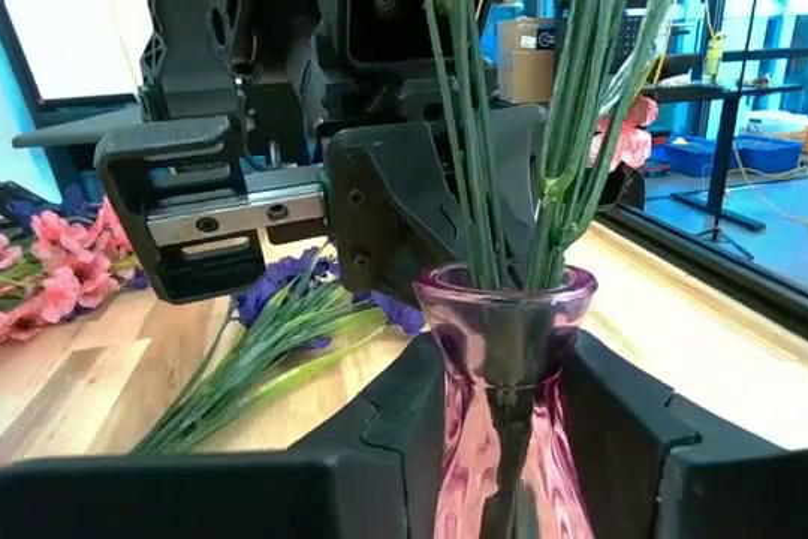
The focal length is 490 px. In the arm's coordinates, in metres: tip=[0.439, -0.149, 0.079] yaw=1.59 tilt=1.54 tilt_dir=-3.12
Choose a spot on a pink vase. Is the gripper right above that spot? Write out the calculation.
Pink vase: pixel (506, 331)
Going straight down, the gripper lands at: (510, 352)
Gap right in the image ≈ -0.003 m
Gap up in the image ≈ -0.017 m (as if seen from straight overhead; perspective puts the point's pixel above the landing spot)
Image right, in the arm's axes = (cos(yaw), sin(yaw)) = (cos(1.59), sin(1.59)) = (-0.019, 1.000)
Image up, in the arm's axes = (-sin(yaw), cos(yaw)) = (-1.000, -0.019)
Move = gap right · image right + gap up · image up = -0.003 · (-0.019, 1.000) + (-0.017) · (-1.000, -0.019) = (0.017, -0.003) m
New position = tip + move = (0.439, -0.149) + (0.017, -0.003) = (0.456, -0.152) m
Length of the move = √(0.017² + (-0.003)²) = 0.017 m
Lined up (within 0.02 m)? 0.017 < 0.02, so yes
